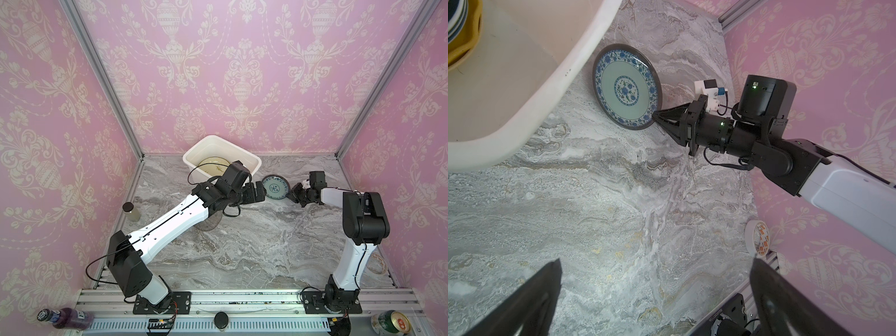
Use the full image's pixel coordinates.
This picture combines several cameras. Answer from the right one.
The remaining forward travel before the fingers are even with the blue plate at (x=626, y=87) is 34 cm.
The gripper's vertical error to the blue plate at (x=626, y=87), expressed in its own frame, is 3 cm up.
The lateral correction needed for the blue plate at (x=626, y=87) is to the left.
